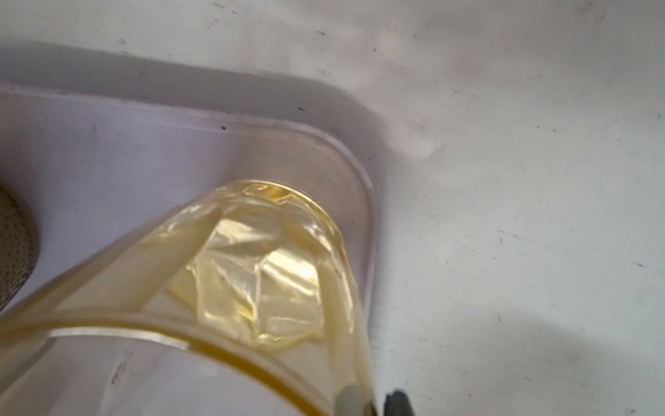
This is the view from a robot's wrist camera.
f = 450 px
**Question:** In this picture, how far from the camera is point (540, 248), in inches? Digits only.
**Answer:** 6.9

**Question:** I'd like the distance from the camera to point (459, 264). Give it in inches. Digits only.
**Answer:** 7.1

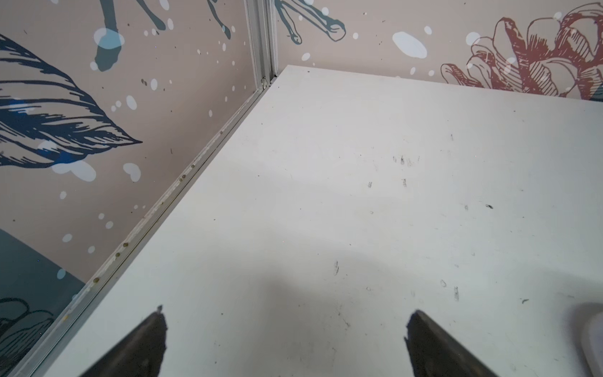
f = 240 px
**Question:** In this picture, how far from the camera is point (213, 33), in inches? Digits only.
**Answer:** 14.4

**Question:** I'd like the distance from the camera to point (186, 113). Give it in inches. Digits only.
**Answer:** 13.7

